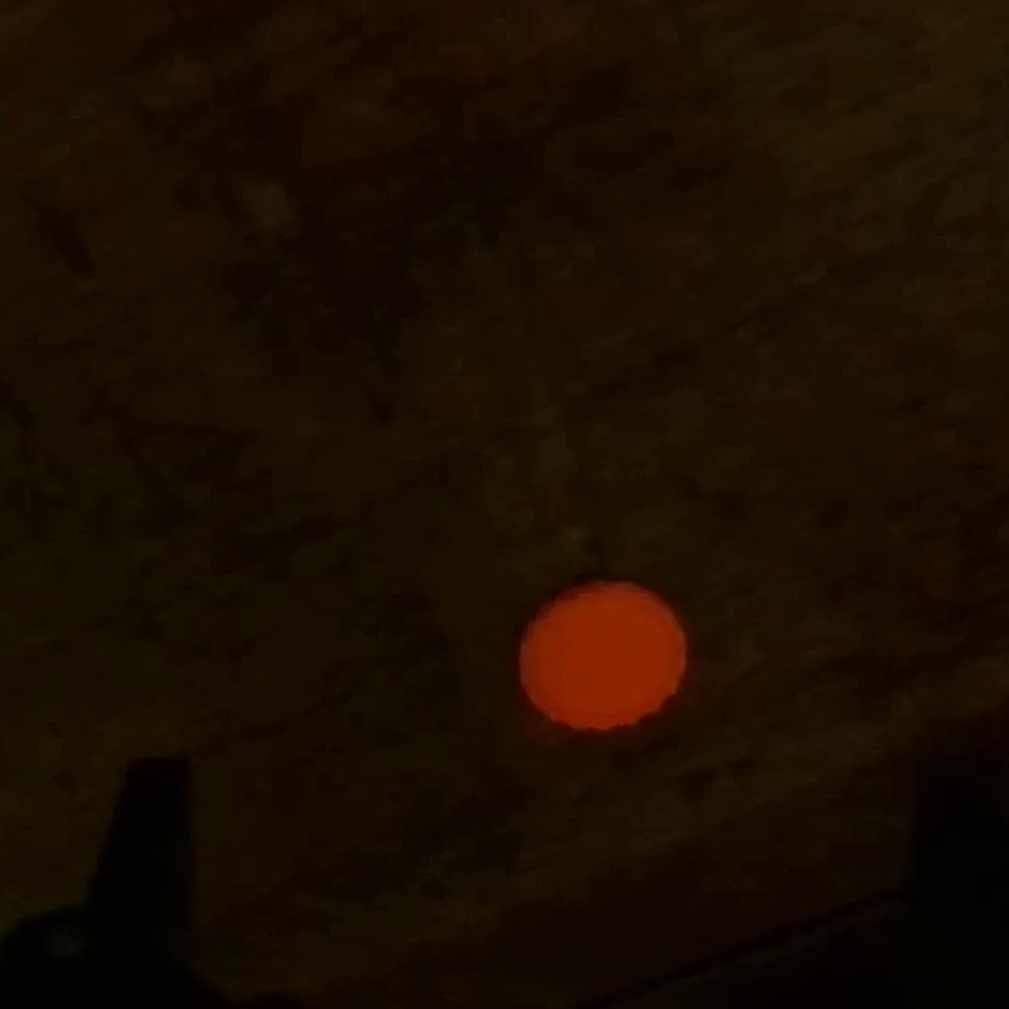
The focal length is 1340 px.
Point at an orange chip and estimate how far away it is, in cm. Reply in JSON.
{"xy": [605, 649], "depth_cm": 25.7}
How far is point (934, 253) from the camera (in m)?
0.218
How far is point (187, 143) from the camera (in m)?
0.209
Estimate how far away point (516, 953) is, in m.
0.307
